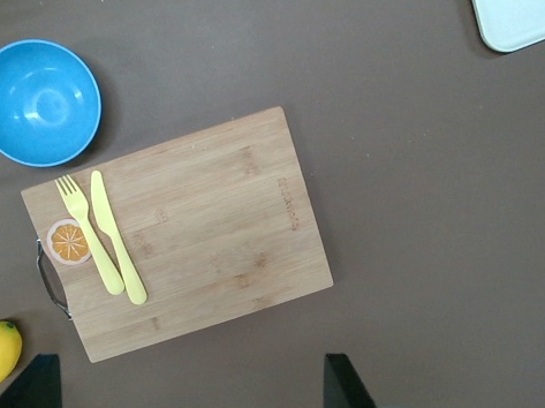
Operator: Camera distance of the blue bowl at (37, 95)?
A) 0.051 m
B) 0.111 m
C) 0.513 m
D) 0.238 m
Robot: C)
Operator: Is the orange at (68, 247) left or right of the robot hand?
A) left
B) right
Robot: A)
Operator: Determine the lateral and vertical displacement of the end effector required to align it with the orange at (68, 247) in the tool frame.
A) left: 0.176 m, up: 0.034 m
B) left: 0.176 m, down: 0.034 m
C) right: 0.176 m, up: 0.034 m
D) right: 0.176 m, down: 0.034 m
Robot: B)
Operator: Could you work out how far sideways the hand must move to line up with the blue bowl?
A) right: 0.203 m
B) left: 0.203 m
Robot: B)
